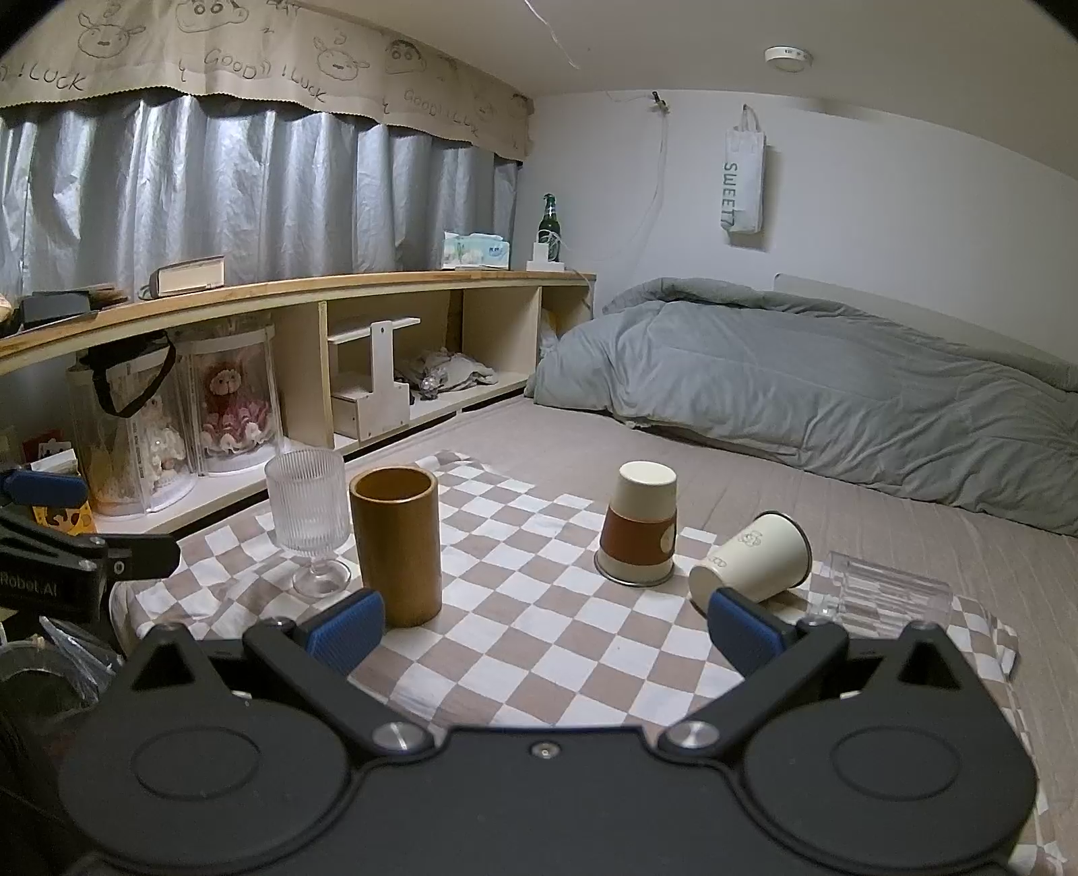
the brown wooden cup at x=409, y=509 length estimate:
5.3in.
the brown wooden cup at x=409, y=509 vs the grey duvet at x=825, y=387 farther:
The grey duvet.
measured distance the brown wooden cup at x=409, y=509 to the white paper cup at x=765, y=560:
12.1in.
